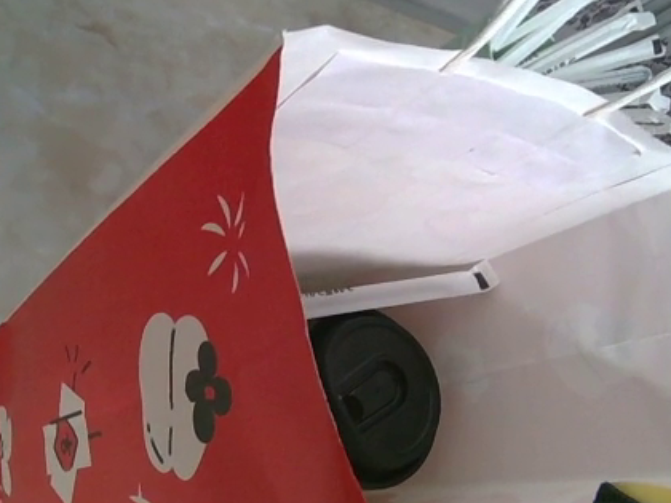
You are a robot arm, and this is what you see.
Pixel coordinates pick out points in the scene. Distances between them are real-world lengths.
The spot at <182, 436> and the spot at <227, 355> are 28mm apart.
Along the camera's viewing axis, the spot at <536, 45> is 459mm out.
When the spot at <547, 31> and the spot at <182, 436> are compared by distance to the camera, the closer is the spot at <182, 436>.
